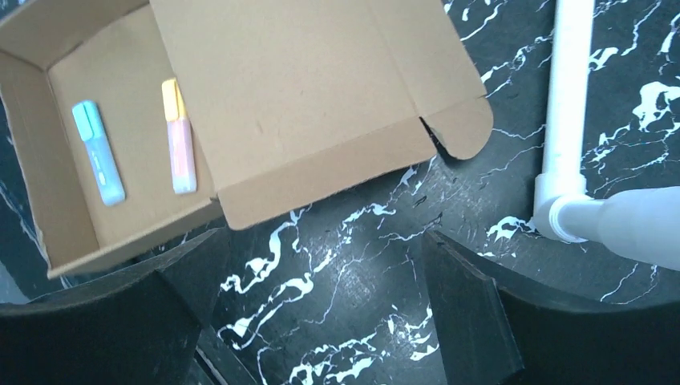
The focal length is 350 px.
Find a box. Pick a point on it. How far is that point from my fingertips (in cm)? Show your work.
Where the fingertips would meet: pixel (322, 237), depth ≈ 14.9 cm
Box: pixel (317, 79), depth ≈ 29.7 cm
Ahead = object depth − fingertip depth = 29.7 − 14.9 = 14.8 cm
Right of the fingertips ≈ -1.2 cm
Down from the fingertips ≈ -11.7 cm
Straight-line distance = √(ahead² + right² + down²) = √(14.8² + (-1.2)² + (-11.7)²) = 18.9 cm
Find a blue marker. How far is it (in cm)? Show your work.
Location: (86, 111)
Edge pixels: (82, 102), (116, 204)
Size in the image = √((116 − 82)² + (204 − 102)²) = 108 px
Real size ≈ 11.7 cm
Distance from the camera = focal length × real size / size in the image = 350 × 11.7 / 108 = 37.9 cm
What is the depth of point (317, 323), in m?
0.320
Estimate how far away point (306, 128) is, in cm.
28.9
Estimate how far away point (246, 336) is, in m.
0.334
